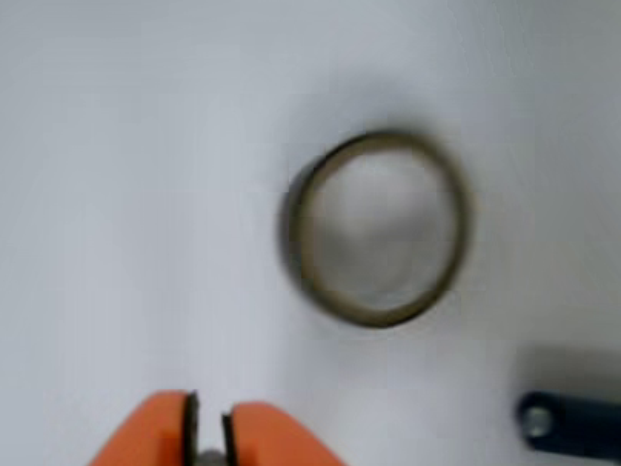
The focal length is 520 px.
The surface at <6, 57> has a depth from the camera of 0.125m.
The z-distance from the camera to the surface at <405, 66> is 0.153m.
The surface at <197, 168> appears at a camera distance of 0.138m.
